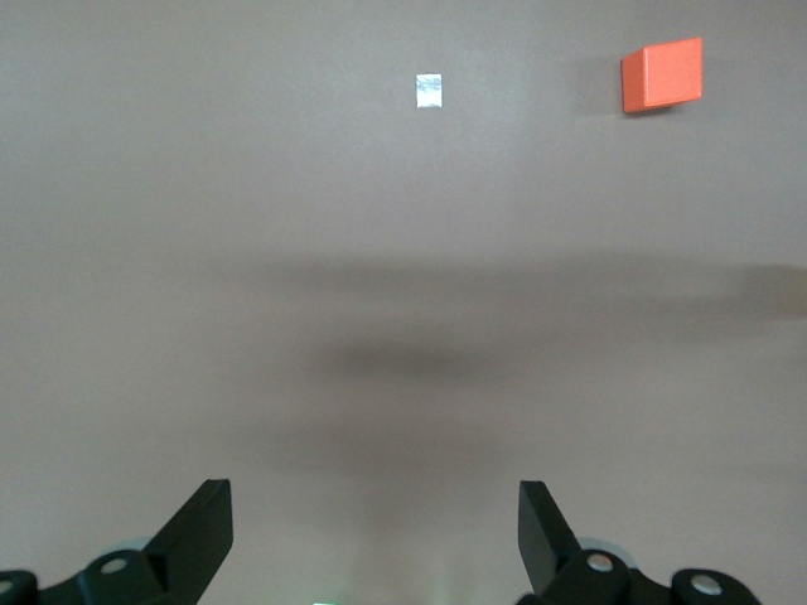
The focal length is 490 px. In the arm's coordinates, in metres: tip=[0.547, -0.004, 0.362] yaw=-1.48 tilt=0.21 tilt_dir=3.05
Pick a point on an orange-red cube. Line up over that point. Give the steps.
Orange-red cube: at (662, 76)
Spot straight below the gripper: (410, 264)
Gap right in the picture: about 0.223 m
Gap up in the picture: about 0.171 m
Picture right, in the arm's axes = (cos(yaw), sin(yaw)) = (cos(-1.48), sin(-1.48)) = (0.091, -0.996)
Picture up, in the arm's axes = (-sin(yaw), cos(yaw)) = (0.996, 0.091)
Move = gap right * picture right + gap up * picture up = 0.223 * (0.091, -0.996) + 0.171 * (0.996, 0.091) = (0.191, -0.207) m
New position = tip + move = (0.547, -0.004) + (0.191, -0.207) = (0.738, -0.211) m
Length of the move = sqrt(0.191^2 + (-0.207)^2) = 0.282 m
Lined up already (within 0.02 m)? 0.282 >= 0.02, so no
